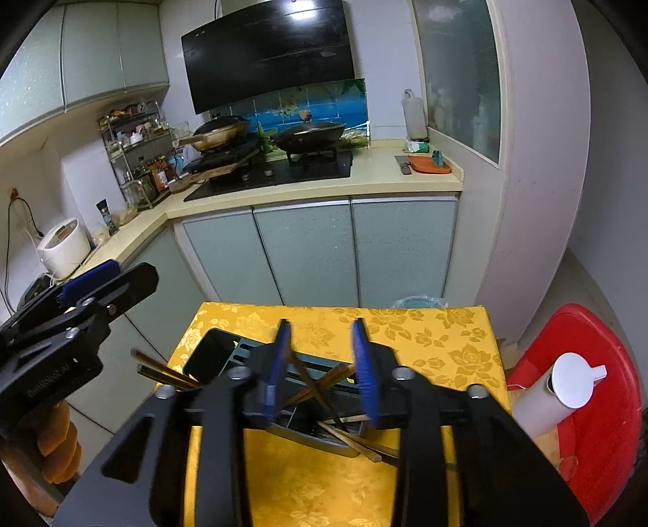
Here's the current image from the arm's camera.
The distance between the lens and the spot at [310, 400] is 24.8 centimeters.
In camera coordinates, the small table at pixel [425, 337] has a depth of 41.9 centimeters.
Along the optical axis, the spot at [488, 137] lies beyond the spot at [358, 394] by 27.0 centimeters.
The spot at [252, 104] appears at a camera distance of 110.6 centimeters.
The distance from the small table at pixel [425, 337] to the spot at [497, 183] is 41.1 centimeters.
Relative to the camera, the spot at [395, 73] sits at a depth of 92.0 centimeters.
